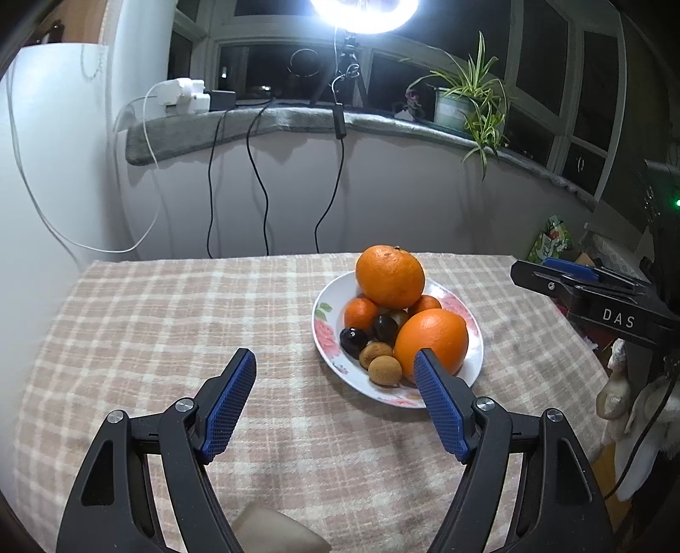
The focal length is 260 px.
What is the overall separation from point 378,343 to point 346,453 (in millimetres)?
100

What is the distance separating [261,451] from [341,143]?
44.2 cm

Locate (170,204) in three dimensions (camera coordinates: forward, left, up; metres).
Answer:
(0.439, 0.334, 0.159)

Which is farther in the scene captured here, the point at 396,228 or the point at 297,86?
the point at 297,86

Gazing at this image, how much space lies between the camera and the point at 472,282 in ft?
1.23

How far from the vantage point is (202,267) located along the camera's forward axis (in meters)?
0.32

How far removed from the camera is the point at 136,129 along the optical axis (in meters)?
0.31

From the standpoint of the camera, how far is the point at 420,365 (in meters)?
0.10

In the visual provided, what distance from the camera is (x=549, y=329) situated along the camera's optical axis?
1.009 feet

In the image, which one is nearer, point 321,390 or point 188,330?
point 321,390

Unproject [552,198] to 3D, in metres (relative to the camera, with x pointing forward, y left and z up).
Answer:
(0.609, -0.719, 0.277)

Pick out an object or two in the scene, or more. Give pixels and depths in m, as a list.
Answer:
- potted plant (463, 102): 0.446 m
- checked tablecloth (170, 332): 0.238 m
- white floral plate (474, 353): 0.230 m
- big orange (390, 275): 0.237 m

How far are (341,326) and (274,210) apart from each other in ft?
1.11

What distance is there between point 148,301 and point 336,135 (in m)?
0.39

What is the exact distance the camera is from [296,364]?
23.7cm

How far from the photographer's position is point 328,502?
5.49 inches

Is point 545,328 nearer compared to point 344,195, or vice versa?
point 545,328

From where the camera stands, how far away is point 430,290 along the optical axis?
11.88 inches
